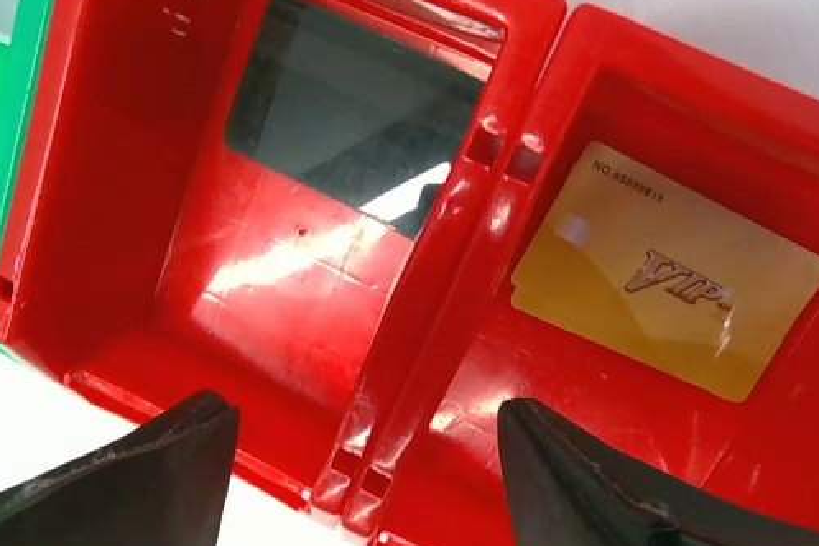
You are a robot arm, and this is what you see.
**Along its longest axis, how long is the gold card in cm? Round it. Number only.**
9

**How wide is the gold card, for grasping purposes in cm? Round it. Number only.**
6

**For this image, determine the depth of the gold card. (Unit: cm) Round it. Number only.**
21

